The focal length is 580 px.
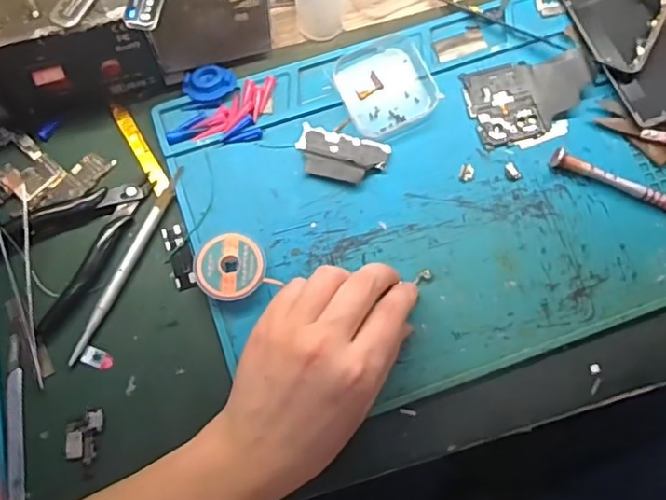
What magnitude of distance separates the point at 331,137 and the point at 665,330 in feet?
0.830

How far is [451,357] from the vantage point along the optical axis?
37.0 cm

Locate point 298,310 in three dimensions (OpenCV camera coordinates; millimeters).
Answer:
(-19, 34, 325)

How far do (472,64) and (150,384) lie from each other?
1.034 feet

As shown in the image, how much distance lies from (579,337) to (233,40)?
302 mm

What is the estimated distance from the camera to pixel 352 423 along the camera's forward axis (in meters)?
0.320

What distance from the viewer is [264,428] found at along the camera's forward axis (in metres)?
0.310

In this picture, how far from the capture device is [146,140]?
1.311 ft

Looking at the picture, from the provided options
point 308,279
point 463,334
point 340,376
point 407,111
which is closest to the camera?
point 340,376

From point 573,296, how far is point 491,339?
62mm

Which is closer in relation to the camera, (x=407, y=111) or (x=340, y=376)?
(x=340, y=376)

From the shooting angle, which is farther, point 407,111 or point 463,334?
point 407,111

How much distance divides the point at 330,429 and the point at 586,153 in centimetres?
26.6

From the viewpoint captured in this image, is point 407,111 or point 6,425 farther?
point 407,111

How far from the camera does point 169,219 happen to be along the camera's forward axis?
1.274ft

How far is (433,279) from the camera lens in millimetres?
384

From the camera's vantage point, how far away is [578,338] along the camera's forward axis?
37.8cm

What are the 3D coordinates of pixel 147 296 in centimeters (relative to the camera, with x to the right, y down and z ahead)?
(-12.1, 3.0, 37.6)

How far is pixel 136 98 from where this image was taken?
0.414 metres

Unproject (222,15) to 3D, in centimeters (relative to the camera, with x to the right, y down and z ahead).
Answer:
(-7.2, -15.2, 37.5)

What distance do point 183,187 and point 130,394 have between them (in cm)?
14.0

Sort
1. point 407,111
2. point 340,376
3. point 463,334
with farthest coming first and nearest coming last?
point 407,111
point 463,334
point 340,376

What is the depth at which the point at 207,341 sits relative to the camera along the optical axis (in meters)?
0.369
